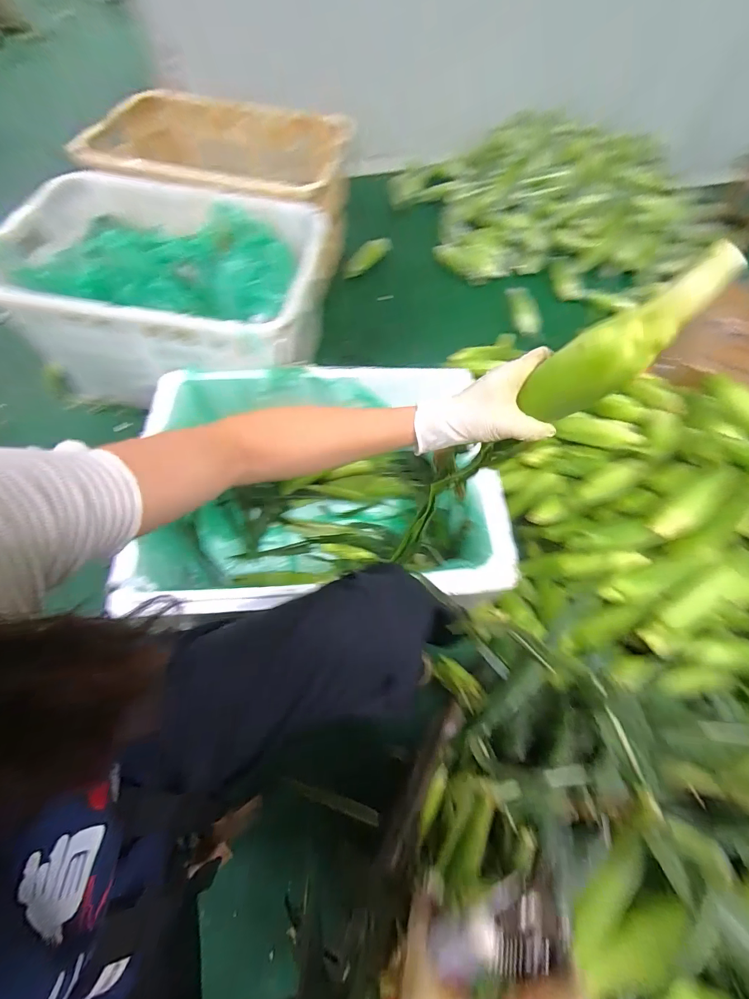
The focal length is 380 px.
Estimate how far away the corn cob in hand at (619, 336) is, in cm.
31.5
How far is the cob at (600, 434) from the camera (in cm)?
91.5
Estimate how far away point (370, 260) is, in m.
1.339
